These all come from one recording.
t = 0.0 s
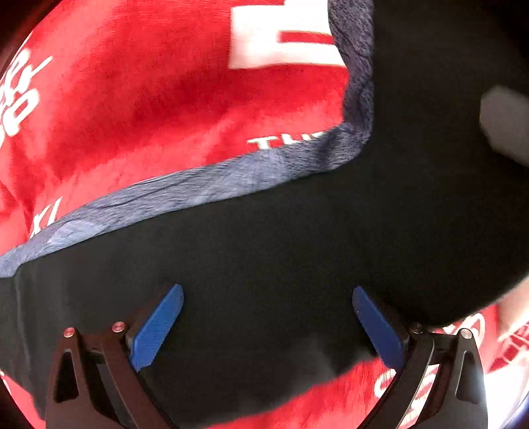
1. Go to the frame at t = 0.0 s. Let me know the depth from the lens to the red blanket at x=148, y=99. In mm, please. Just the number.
147
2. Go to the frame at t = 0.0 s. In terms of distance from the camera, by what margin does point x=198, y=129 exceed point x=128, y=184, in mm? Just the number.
29
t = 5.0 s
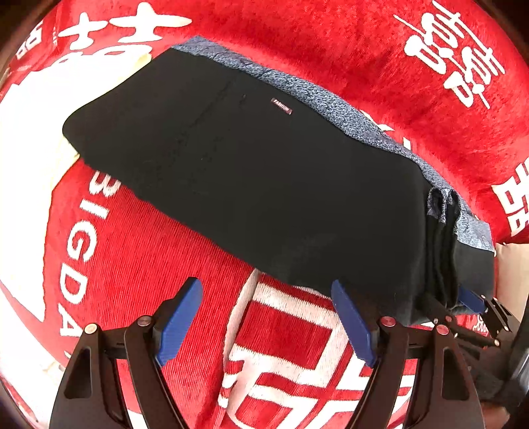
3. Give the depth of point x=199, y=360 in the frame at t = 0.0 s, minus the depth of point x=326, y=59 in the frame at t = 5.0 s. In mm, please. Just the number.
-91
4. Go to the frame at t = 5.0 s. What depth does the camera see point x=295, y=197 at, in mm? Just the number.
155
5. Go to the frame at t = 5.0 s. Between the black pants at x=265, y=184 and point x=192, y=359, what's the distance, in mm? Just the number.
148
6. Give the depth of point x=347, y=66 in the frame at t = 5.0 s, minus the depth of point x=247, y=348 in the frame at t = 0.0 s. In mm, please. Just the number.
82
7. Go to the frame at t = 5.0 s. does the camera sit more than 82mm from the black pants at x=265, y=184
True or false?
True.
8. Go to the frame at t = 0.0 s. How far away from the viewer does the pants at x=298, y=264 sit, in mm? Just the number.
140
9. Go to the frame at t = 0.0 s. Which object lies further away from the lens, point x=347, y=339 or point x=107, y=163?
point x=107, y=163
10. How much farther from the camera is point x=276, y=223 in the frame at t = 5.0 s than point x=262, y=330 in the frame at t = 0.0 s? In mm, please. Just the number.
24
